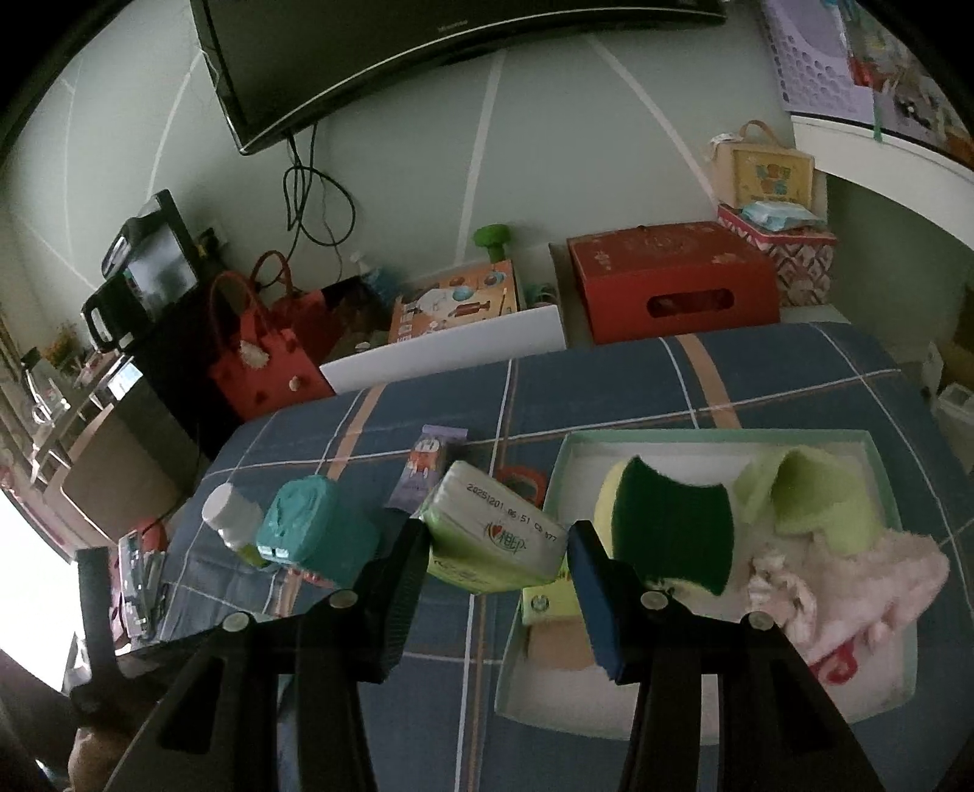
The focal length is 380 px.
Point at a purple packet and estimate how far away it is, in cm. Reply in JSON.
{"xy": [427, 470], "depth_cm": 35.2}
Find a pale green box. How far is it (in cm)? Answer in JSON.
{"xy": [718, 434], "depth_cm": 27.0}
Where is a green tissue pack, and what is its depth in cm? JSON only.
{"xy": [494, 543], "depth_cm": 10.6}
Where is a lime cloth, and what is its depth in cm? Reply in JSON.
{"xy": [809, 500], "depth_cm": 19.5}
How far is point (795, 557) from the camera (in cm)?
19.5
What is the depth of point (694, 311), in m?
0.492
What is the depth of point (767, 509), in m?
0.228
